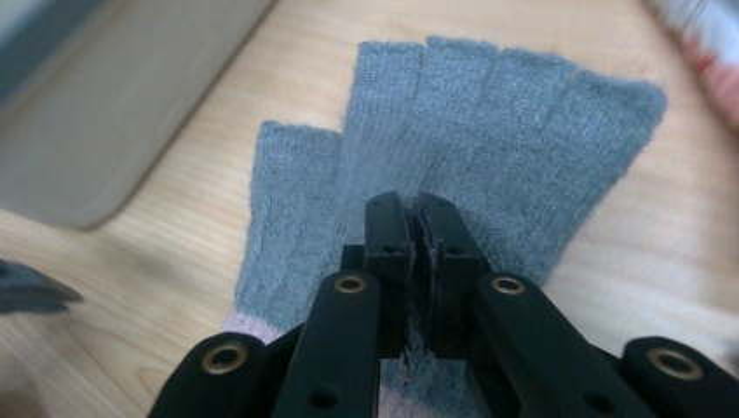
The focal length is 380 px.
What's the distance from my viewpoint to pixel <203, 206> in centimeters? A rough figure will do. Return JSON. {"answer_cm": 19}
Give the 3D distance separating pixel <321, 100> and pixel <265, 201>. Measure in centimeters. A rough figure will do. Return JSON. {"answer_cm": 12}
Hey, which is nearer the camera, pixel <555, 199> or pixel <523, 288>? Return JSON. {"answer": "pixel <523, 288>"}
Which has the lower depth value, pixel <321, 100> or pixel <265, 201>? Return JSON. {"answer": "pixel <265, 201>"}
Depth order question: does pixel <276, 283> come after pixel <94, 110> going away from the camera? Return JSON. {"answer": false}
